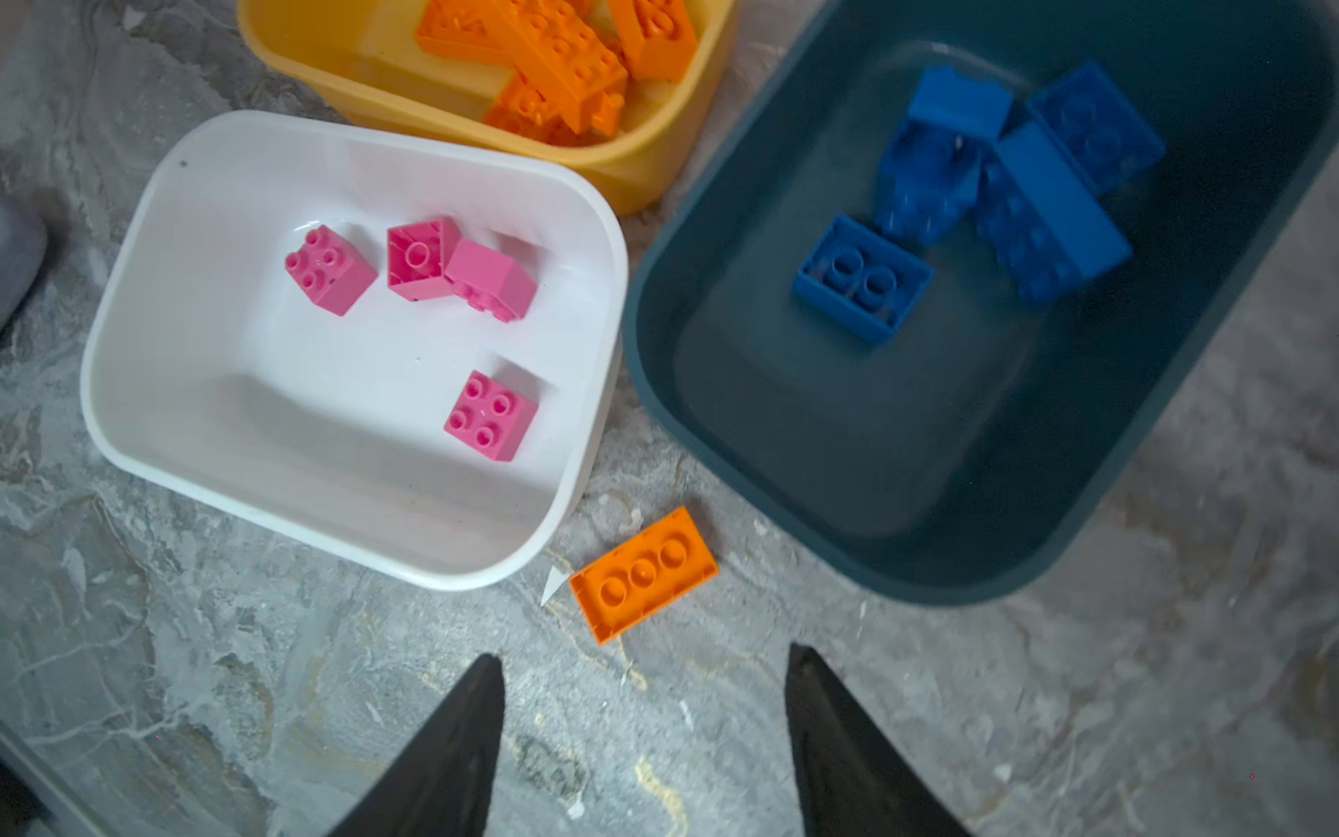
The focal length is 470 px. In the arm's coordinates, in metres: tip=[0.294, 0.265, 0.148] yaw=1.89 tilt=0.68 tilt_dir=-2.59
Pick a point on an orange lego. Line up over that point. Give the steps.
Orange lego: pixel (662, 562)
Where the gripper would land: (680, 582)
Offset right in the image ~ -0.008 m
Offset up in the image ~ 0.008 m
Image right, in the arm's axes = (cos(yaw), sin(yaw)) = (cos(1.89), sin(1.89)) = (-0.314, 0.949)
Image up, in the arm's axes = (-sin(yaw), cos(yaw)) = (-0.949, -0.314)
Move = offset right * image right + offset up * image up = -0.008 * (-0.314, 0.949) + 0.008 * (-0.949, -0.314) = (-0.005, -0.010) m
Goal = tip + move = (0.294, 0.265) + (-0.005, -0.010) = (0.289, 0.255) m
Length of the move = sqrt((-0.005)**2 + (-0.010)**2) = 0.011 m
Lined up before the move (within 0.02 m)? 0.011 < 0.02, so yes
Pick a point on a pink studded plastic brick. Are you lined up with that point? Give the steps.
Pink studded plastic brick: pixel (490, 416)
Where the gripper would land: (680, 582)
Offset right in the image ~ -0.089 m
Offset up in the image ~ 0.073 m
Image right, in the arm's axes = (cos(yaw), sin(yaw)) = (cos(1.89), sin(1.89)) = (-0.314, 0.949)
Image up, in the arm's axes = (-sin(yaw), cos(yaw)) = (-0.949, -0.314)
Move = offset right * image right + offset up * image up = -0.089 * (-0.314, 0.949) + 0.073 * (-0.949, -0.314) = (-0.041, -0.107) m
Goal = tip + move = (0.294, 0.265) + (-0.041, -0.107) = (0.253, 0.158) m
Length of the move = sqrt((-0.041)**2 + (-0.107)**2) = 0.115 m
Lined up (within 0.02 m)? 0.115 >= 0.02, so no
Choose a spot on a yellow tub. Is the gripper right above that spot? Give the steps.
Yellow tub: pixel (341, 44)
Where the gripper would land: (680, 582)
Offset right in the image ~ -0.196 m
Offset up in the image ~ 0.290 m
Image right, in the arm's axes = (cos(yaw), sin(yaw)) = (cos(1.89), sin(1.89)) = (-0.314, 0.949)
Image up, in the arm's axes = (-sin(yaw), cos(yaw)) = (-0.949, -0.314)
Move = offset right * image right + offset up * image up = -0.196 * (-0.314, 0.949) + 0.290 * (-0.949, -0.314) = (-0.214, -0.277) m
Goal = tip + move = (0.294, 0.265) + (-0.214, -0.277) = (0.080, -0.012) m
Length of the move = sqrt((-0.214)**2 + (-0.277)**2) = 0.350 m
Lined up (within 0.02 m)? 0.350 >= 0.02, so no
